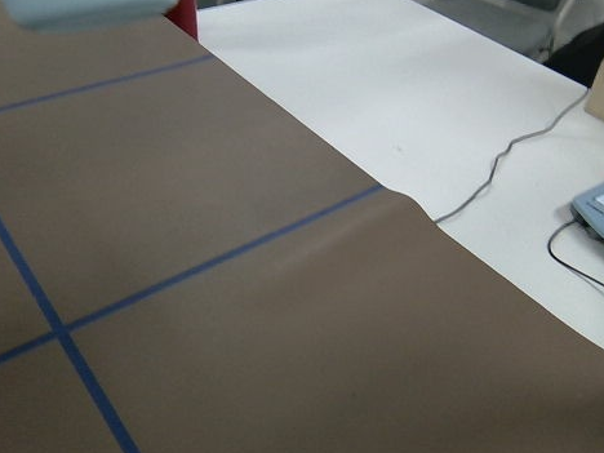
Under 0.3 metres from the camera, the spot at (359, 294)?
nope

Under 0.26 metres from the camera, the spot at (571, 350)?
nope

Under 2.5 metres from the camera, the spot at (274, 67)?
yep

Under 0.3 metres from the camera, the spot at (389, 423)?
nope

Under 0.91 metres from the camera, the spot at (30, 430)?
yep

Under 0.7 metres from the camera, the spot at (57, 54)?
nope

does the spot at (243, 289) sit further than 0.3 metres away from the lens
yep

